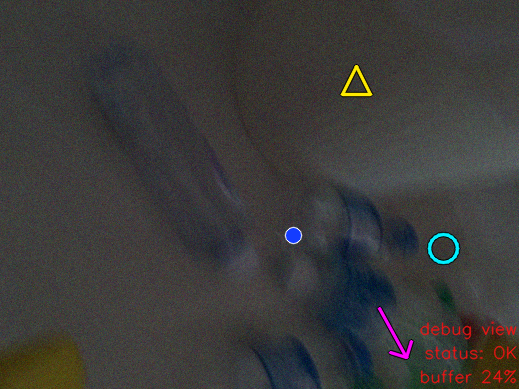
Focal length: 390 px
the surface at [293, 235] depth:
0.31 meters
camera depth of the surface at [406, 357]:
0.33 meters
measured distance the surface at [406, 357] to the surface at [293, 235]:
0.15 meters
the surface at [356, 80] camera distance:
0.23 meters
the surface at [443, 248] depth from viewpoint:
0.46 meters
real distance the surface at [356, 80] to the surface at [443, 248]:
0.31 meters
